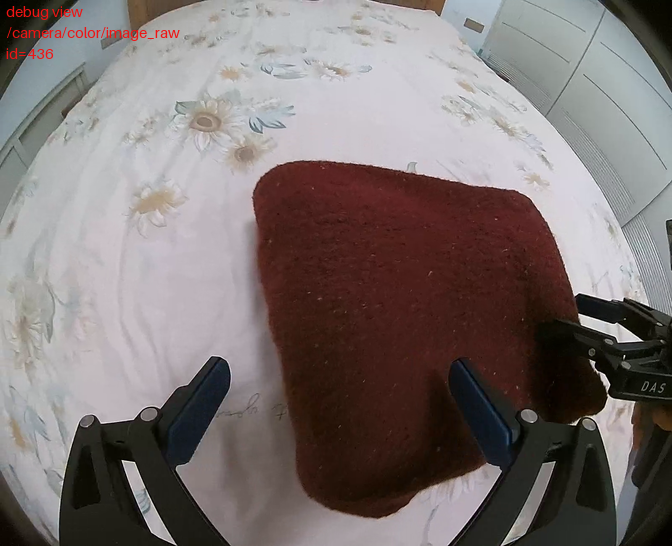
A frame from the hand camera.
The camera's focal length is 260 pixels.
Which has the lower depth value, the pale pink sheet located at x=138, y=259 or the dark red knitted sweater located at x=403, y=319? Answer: the dark red knitted sweater
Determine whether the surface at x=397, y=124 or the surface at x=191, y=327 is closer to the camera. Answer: the surface at x=191, y=327
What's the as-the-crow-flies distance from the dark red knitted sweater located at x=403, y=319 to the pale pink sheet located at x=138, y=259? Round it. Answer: about 0.23 meters
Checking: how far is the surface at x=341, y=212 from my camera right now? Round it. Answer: about 0.15 meters
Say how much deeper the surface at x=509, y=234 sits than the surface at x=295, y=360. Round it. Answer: about 0.04 meters
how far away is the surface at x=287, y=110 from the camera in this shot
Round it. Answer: about 0.30 meters
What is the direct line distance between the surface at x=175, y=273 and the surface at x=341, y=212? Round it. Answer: about 0.15 meters
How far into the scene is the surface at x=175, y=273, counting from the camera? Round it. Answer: about 0.19 meters
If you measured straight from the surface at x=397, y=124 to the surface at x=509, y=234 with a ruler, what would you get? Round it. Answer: about 0.24 meters
